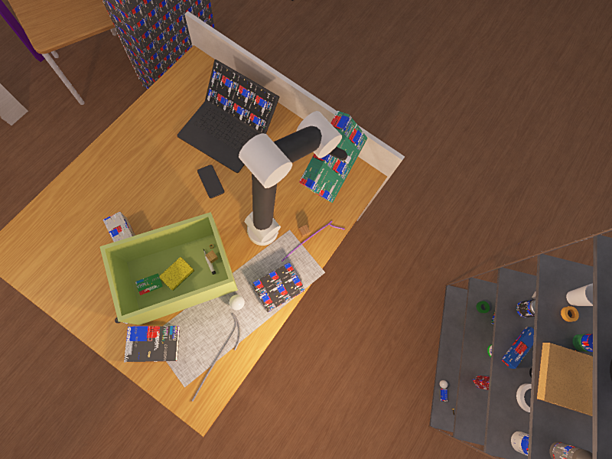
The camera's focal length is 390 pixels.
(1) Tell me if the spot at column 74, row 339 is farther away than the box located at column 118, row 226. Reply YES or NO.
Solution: YES
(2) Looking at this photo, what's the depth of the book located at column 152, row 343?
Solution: 1.42 meters
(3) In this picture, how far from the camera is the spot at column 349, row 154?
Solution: 1.48 meters
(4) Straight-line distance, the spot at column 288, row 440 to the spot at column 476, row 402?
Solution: 0.93 meters
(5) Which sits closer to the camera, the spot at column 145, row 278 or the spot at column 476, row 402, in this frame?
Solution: the spot at column 145, row 278
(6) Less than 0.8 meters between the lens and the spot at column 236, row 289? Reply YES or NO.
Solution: NO
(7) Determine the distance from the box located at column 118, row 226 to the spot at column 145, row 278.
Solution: 0.22 meters
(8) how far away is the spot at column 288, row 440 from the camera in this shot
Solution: 1.96 meters
